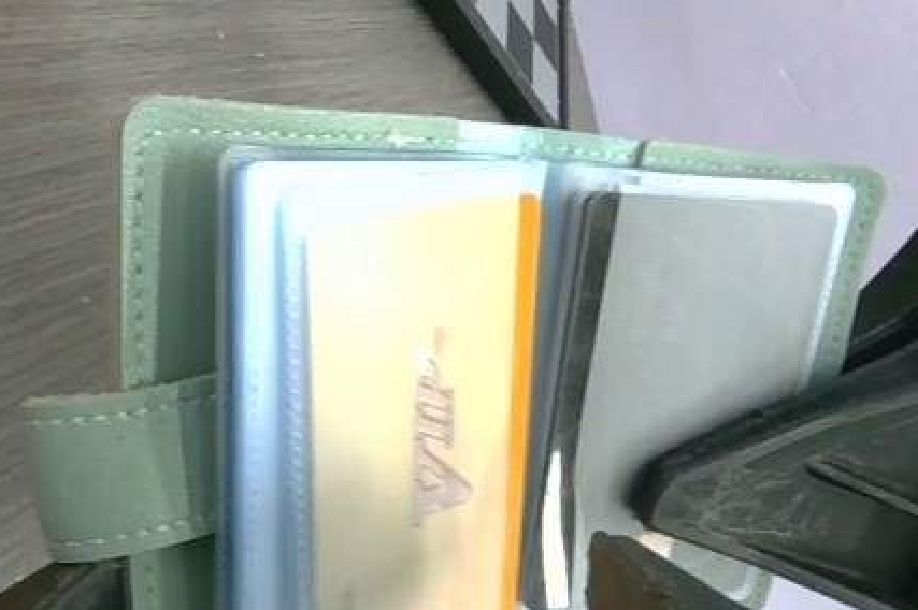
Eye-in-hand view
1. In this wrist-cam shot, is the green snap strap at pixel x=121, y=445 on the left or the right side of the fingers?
Left.
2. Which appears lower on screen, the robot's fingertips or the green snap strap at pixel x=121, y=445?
The robot's fingertips.
